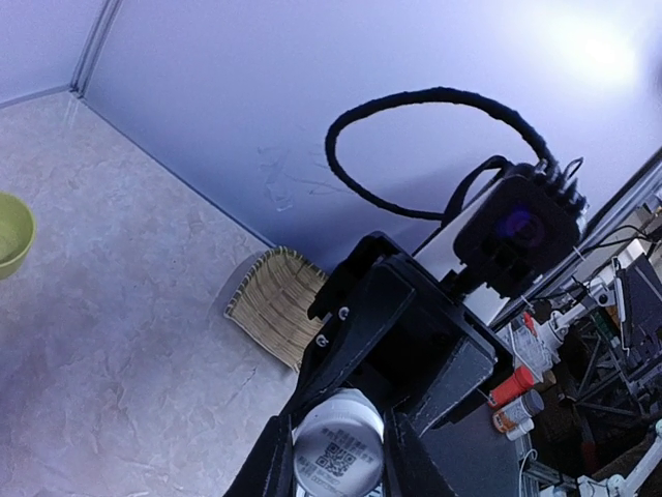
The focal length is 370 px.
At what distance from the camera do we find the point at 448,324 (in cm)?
15.2

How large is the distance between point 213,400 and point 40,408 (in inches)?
7.62

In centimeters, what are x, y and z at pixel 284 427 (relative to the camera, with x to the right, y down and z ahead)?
(-1.2, 4.4, 8.3)

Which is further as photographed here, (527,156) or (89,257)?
(527,156)

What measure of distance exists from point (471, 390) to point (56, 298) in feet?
1.34

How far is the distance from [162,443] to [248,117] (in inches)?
21.06

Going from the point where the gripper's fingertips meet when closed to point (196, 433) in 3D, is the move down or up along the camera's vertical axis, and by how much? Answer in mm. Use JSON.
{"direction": "down", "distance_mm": 143}

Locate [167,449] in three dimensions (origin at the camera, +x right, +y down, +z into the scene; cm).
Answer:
(-16.4, 19.9, 30.0)

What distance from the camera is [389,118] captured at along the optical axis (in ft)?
1.90

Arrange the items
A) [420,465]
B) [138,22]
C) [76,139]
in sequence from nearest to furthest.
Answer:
[420,465], [76,139], [138,22]

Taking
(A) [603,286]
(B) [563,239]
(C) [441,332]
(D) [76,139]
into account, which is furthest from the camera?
(A) [603,286]

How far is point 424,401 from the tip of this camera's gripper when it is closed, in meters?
0.04

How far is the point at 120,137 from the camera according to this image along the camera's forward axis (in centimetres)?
57.5

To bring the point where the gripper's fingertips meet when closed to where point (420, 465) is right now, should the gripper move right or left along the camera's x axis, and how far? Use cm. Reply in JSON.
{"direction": "right", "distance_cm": 1.7}

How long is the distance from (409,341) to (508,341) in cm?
75.1

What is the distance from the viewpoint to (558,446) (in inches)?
88.88

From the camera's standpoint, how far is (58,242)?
0.37 metres

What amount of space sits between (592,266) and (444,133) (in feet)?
1.33

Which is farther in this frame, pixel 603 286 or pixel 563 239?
pixel 603 286

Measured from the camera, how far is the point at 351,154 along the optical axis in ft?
2.04

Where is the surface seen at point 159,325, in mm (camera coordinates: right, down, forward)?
(-206, 91, 397)

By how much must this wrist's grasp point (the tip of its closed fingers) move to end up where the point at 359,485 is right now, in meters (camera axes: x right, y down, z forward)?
(0.004, -0.005, -0.033)

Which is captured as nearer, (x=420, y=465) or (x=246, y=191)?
(x=420, y=465)

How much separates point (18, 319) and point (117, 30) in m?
0.60

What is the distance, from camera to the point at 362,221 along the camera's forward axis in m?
0.68

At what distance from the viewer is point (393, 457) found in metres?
0.07

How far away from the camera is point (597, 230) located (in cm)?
56.8
